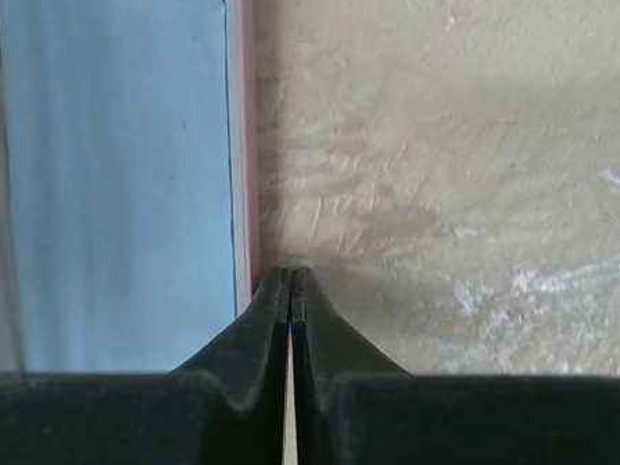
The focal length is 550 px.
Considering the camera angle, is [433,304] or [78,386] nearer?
[78,386]

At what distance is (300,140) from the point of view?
0.464 ft

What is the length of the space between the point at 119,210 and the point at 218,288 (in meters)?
0.034

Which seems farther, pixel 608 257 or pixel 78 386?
pixel 608 257

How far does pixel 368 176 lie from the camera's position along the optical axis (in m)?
0.142

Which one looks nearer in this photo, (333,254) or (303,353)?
(303,353)

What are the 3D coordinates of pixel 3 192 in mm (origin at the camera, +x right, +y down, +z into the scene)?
(-85, -11, 147)

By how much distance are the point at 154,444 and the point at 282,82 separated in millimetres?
117

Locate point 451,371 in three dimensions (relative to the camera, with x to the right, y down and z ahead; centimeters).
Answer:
(4.0, 3.9, 15.6)

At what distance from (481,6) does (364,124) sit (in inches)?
1.51

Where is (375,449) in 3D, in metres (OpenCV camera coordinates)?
(0.004, 0.013, 0.032)

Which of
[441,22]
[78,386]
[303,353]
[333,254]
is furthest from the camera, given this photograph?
[333,254]

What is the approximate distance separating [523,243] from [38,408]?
0.431ft

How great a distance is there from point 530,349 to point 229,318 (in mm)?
84

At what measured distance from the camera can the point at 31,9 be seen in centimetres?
13.3

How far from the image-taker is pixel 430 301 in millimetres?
151

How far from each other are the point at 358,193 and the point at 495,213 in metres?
0.036

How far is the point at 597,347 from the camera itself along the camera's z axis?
0.149m

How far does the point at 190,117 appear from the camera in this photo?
137 millimetres

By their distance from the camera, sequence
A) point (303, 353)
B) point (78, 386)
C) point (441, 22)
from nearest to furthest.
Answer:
point (78, 386) < point (303, 353) < point (441, 22)

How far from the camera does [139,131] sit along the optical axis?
0.457 feet

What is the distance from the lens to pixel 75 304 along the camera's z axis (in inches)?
6.18

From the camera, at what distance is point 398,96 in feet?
0.443
